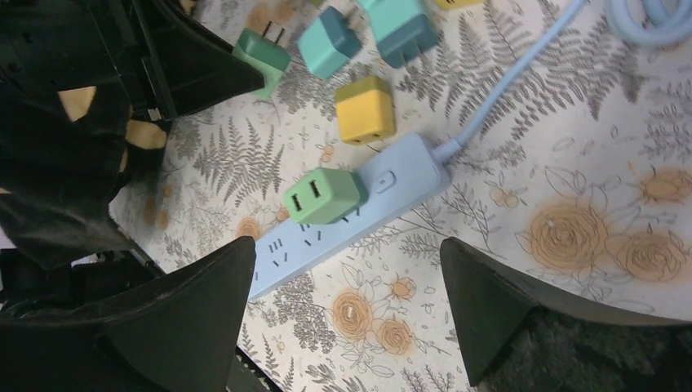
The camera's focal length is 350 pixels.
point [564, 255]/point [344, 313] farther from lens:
Point [344, 313]
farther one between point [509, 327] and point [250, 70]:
Point [250, 70]
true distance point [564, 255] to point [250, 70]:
26.3 centimetres
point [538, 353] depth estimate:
7.2 centimetres
